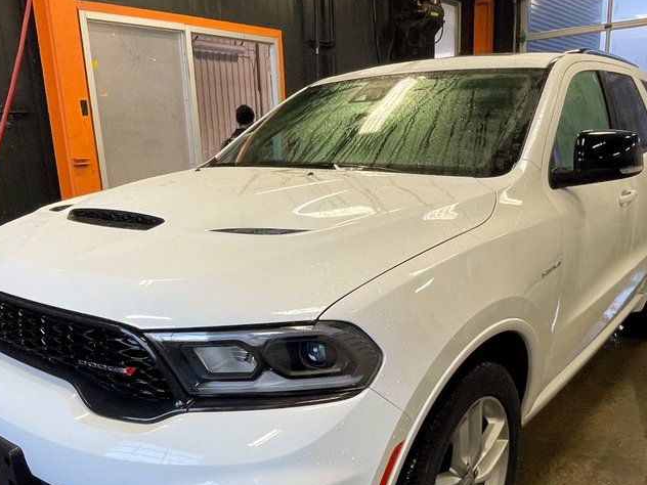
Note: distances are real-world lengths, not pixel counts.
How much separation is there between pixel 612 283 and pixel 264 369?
191cm

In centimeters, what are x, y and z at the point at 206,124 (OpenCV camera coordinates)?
(-104, -104, 542)

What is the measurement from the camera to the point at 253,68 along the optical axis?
5.89 meters

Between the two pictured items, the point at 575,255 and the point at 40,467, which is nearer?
the point at 40,467

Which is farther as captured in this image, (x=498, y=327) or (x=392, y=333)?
(x=498, y=327)

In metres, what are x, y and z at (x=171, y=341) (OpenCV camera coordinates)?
(-0.29, 0.19, 1.12)

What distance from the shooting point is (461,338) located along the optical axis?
1.33m

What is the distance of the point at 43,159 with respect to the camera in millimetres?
4081

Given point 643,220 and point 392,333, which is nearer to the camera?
point 392,333

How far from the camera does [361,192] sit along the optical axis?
171cm

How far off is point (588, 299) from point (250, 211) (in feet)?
4.47

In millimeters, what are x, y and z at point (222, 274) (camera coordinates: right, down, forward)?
(-200, 66, 1177)

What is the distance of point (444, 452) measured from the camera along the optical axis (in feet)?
4.48

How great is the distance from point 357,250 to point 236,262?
265 millimetres

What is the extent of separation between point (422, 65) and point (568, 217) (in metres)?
0.98

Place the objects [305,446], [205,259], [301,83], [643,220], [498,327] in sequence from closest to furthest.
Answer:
1. [305,446]
2. [205,259]
3. [498,327]
4. [643,220]
5. [301,83]

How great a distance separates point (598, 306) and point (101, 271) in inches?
74.7

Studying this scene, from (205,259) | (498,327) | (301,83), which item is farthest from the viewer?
(301,83)

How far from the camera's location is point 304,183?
1.88m

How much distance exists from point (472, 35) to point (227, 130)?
5.23 metres

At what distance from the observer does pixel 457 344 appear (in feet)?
4.30

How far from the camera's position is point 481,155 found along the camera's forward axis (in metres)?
1.97

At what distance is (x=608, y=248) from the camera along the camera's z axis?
237 centimetres
